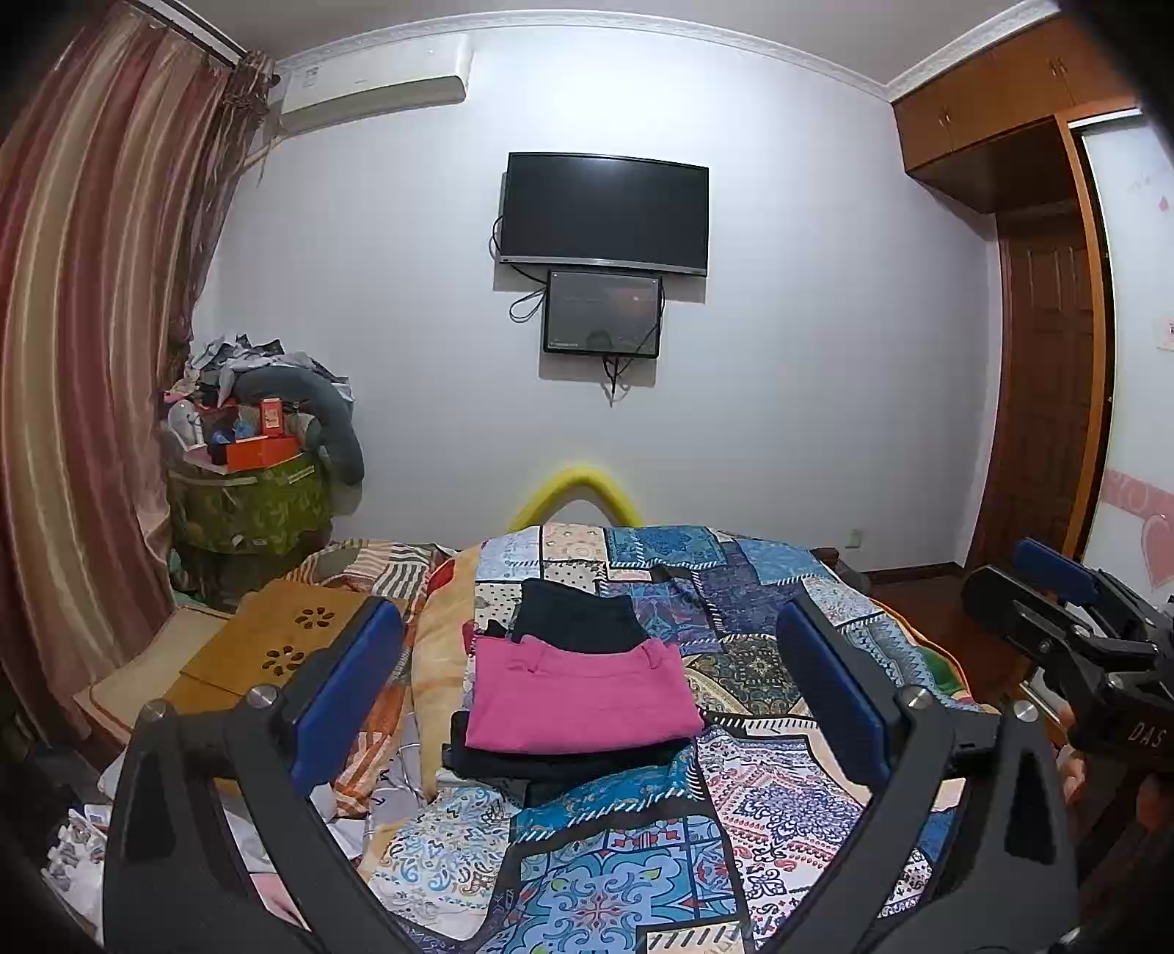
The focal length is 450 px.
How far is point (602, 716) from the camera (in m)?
0.44
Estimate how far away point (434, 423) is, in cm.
159.2
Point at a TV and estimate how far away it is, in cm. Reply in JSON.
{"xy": [569, 207], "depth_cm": 135.9}
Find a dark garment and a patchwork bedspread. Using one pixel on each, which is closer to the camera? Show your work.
Dark garment: at (572, 621), depth ≈ 62.6 cm
Patchwork bedspread: at (698, 853), depth ≈ 24.5 cm
Comparison: 24.5 < 62.6
Answer: patchwork bedspread
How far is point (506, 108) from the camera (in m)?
1.30
